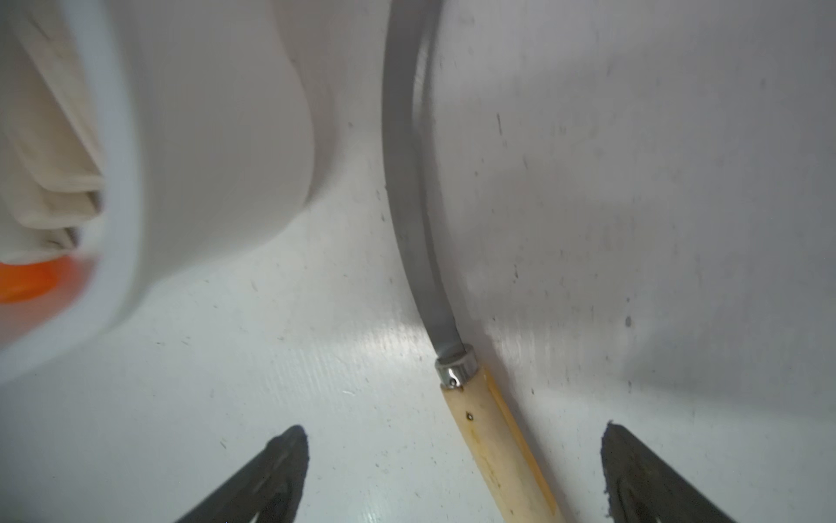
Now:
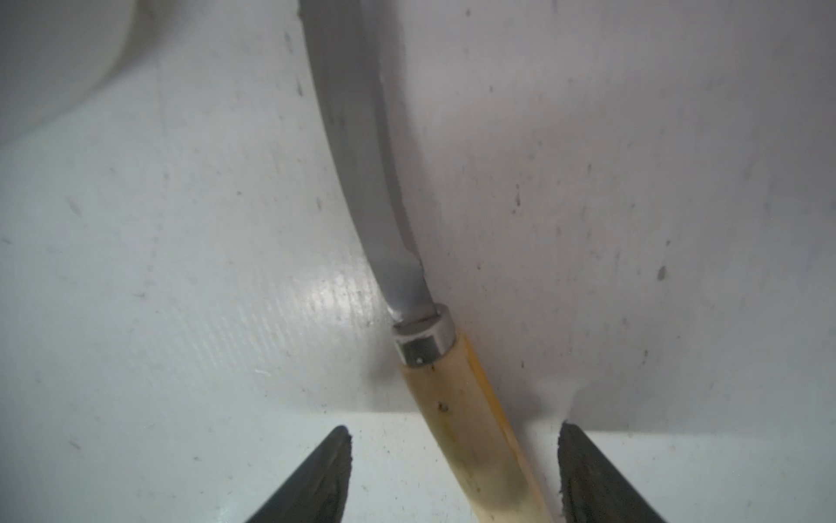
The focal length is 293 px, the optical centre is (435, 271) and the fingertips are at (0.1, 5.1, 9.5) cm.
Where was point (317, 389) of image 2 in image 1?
[384, 407]
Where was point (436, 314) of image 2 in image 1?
[464, 351]
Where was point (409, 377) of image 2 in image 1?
[446, 395]
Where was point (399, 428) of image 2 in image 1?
[442, 442]
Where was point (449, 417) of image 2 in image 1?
[474, 424]
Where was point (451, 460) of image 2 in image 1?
[477, 459]
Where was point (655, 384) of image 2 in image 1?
[642, 409]
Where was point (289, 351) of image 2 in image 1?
[367, 378]
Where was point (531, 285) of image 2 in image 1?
[532, 330]
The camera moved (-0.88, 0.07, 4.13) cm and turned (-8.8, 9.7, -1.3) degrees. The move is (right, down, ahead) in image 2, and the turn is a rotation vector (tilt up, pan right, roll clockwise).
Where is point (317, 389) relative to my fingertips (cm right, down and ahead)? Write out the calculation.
Match in image 1: (384, 407)
Lens distortion: small, but non-square pixels can throw off triangulation
Depth ≈ 9.9 cm
Right of the camera ≈ -4.1 cm
Down from the camera ≈ 3.8 cm
Offset = (right, down, depth) - fingertips = (-4.1, 3.8, 9.9) - (0.1, 5.1, 9.5) = (-4.2, -1.3, 0.4) cm
Between the fingers? maybe
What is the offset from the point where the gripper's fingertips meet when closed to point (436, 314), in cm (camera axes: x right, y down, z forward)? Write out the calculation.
Match in image 1: (464, 351)
Lens distortion: small
Without the rotation = (464, 351) rotated by (8.8, -9.7, 1.3) degrees = (413, 304)
Disparity in x = 413 - 436 = -23 px
Pixels from centre = 413 - 435 = -22 px
Depth = (focal length × move right - pixels from centre × move ahead) / disparity = (293 × (-0.88) - (-22) × 4.13) / (-23) = (-257.84 - (-90.86)) / (-23) = -166.98 / (-23) = 7.3 cm
Right of the camera = (x - centre x) × depth / focal length = (436 - 435) × 7.3 / 293 = 0.0 cm
Down from the camera = (y - centre y) × depth / focal length = (314 - 271) × 7.3 / 293 = 1.1 cm
Offset = (right, down, depth) - fingertips = (0.0, 1.1, 7.3) - (0.1, 5.1, 9.5) = (-0.1, -4.0, -2.2) cm
Between the fingers? no
